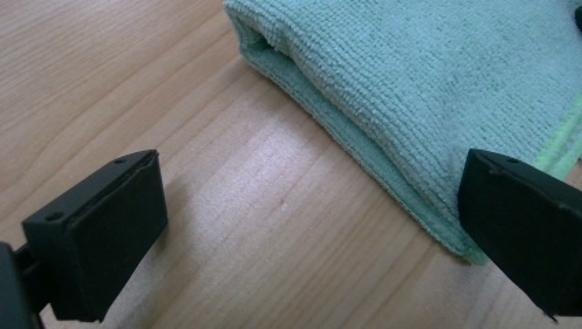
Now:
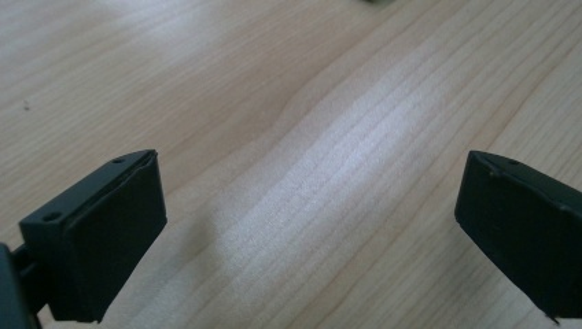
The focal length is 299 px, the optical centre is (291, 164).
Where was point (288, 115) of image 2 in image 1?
[46, 163]
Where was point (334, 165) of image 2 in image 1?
hidden
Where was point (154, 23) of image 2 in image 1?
out of view
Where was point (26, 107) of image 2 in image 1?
out of view
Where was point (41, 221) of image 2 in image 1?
on the gripper
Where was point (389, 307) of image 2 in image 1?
out of view
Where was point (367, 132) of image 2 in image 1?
hidden
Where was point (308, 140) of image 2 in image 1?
hidden
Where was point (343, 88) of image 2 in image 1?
[125, 122]
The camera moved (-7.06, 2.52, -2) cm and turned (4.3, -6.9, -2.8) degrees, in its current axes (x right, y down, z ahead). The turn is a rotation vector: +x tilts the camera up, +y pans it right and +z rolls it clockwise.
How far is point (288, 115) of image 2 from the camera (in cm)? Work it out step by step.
Match in image 1: (46, 163)
Lens distortion: small
With the camera's turn undone = (46, 163) rotated by (-4.3, 6.9, 2.8) degrees = (101, 174)
Parallax in x = 101 − 288 = -187 px
Pixels from centre = 101 − 291 = -190 px
Depth = (focal length × move right − pixels from centre × move ahead) ÷ parallax = (299 × (-7.06) − (-190) × (-2)) ÷ (-187) = (-2110.94 − 380) ÷ (-187) = -2490.94 ÷ (-187) = 13.3 cm
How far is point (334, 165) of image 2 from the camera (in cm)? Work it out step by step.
Match in image 1: hidden, so can't triangulate
Depth by eye ≈ 12.0 cm
